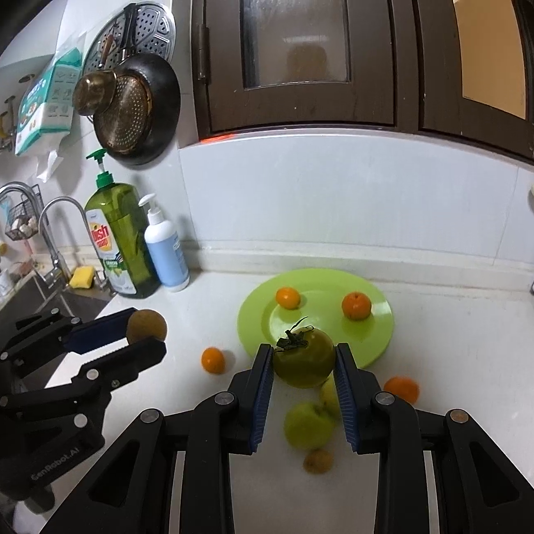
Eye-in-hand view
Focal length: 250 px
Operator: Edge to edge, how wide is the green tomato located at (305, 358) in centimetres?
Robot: 2.8
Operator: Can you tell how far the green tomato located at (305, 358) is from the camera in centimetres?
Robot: 10.2
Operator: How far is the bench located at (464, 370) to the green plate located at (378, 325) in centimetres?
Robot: 14.1
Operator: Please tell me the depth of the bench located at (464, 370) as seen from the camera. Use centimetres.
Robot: 27.5
